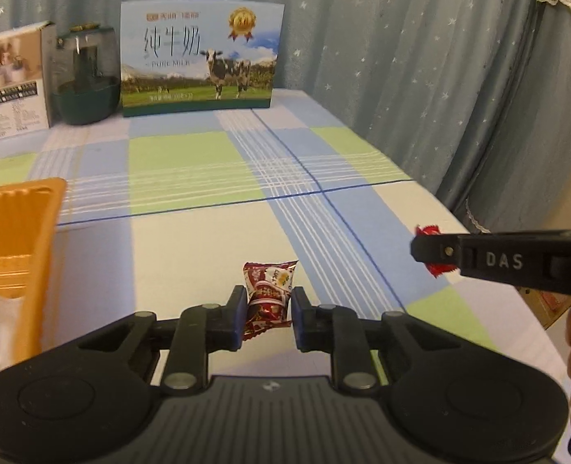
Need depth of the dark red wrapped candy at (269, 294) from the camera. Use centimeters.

Depth: 15.3 cm.

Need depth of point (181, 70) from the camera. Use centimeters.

Depth: 43.6 cm.

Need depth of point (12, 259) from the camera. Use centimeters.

Depth: 20.4 cm.

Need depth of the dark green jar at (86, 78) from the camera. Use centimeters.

Depth: 36.6 cm.

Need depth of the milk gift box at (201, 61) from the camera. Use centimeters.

Depth: 44.0 cm.

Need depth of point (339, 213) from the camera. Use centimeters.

Depth: 34.2 cm.

